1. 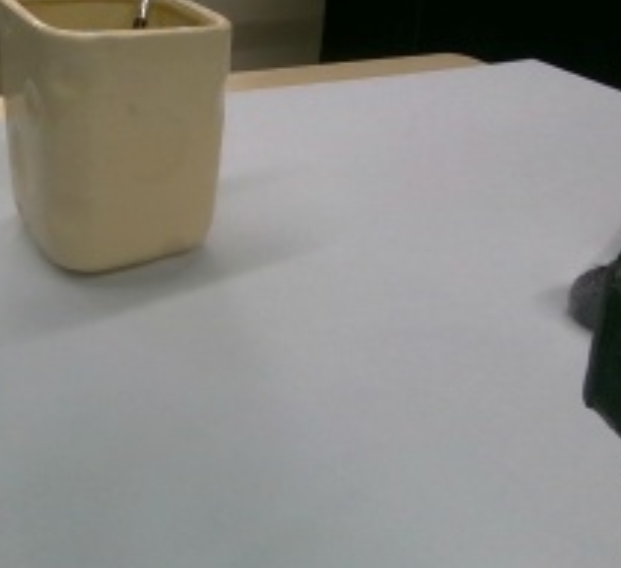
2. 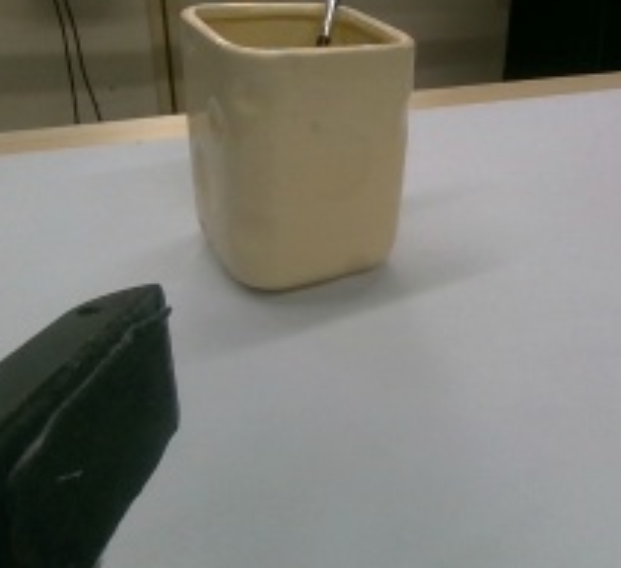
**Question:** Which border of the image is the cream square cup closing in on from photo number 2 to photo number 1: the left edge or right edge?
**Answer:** Left edge.

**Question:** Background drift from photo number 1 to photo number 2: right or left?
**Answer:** Right.

